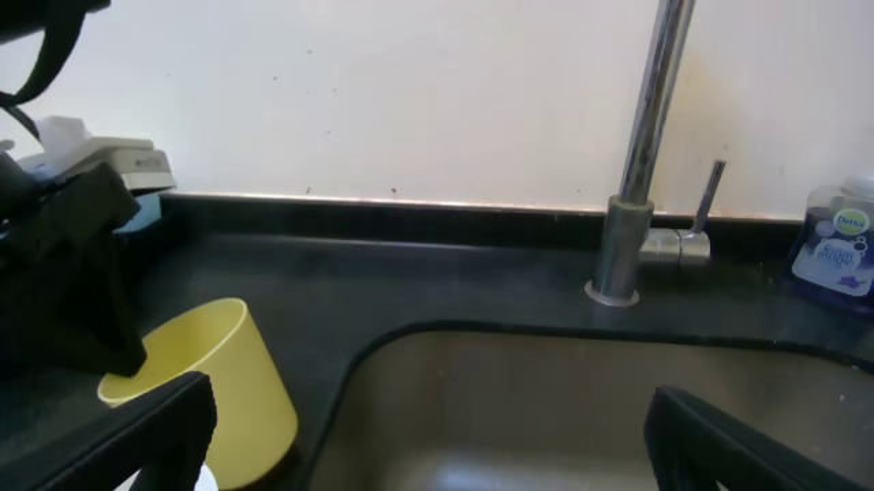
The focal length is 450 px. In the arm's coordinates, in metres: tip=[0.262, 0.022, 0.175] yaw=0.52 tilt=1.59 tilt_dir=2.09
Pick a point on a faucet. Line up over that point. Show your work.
Faucet: pixel (642, 162)
Going straight down, the gripper lands: below the image
Gap right in the image: about 0.165 m
Gap up in the image: about 0.285 m
Image right, in the arm's axes = (cos(yaw), sin(yaw)) = (cos(0.52), sin(0.52)) = (0.868, 0.497)
Image up, in the arm's axes = (-sin(yaw), cos(yaw)) = (-0.497, 0.868)
Move = gap right * image right + gap up * image up = 0.165 * (0.868, 0.497) + 0.285 * (-0.497, 0.868) = (0.002, 0.329) m
Goal = tip + move = (0.262, 0.022) + (0.002, 0.329) = (0.264, 0.351) m
Distance to move = sqrt(0.002^2 + 0.329^2) = 0.329 m
Lined up before moving (within 0.02 m)? 0.329 >= 0.02, so no
